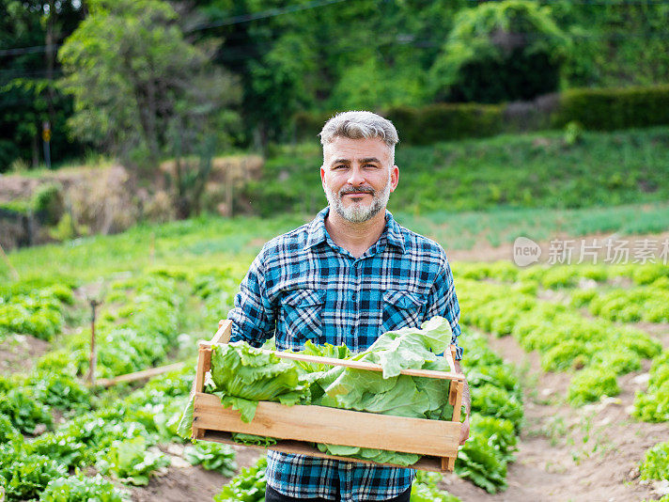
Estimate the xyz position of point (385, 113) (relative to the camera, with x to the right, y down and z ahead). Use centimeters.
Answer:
(258, -692, 3384)

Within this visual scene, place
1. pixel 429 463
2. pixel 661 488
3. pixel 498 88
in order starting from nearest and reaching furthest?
pixel 429 463, pixel 661 488, pixel 498 88

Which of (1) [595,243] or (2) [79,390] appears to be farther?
(1) [595,243]

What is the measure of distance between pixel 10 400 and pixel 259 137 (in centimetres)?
3217

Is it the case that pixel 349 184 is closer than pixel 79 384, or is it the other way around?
pixel 349 184

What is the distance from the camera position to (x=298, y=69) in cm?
3804

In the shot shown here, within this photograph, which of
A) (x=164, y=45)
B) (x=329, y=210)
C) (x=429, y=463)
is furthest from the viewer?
(x=164, y=45)

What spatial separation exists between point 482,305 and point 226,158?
2298cm

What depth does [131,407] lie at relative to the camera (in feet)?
22.3

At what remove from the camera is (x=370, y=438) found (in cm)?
276

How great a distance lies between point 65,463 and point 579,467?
4652mm

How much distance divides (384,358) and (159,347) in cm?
741

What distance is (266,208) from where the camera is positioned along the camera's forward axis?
2926cm

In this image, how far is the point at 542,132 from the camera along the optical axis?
31.6 metres

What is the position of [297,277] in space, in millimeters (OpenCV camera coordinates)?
(-180, 130, 3283)

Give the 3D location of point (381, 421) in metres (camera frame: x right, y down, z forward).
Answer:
(0.20, 0.70, 2.77)

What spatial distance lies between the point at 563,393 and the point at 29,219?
1775cm

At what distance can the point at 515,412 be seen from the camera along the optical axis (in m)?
7.56

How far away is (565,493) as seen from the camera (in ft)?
19.9

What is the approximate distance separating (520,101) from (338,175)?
106 feet

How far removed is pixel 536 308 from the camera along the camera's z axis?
1043 cm

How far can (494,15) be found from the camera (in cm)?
3402

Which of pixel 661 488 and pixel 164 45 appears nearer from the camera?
pixel 661 488
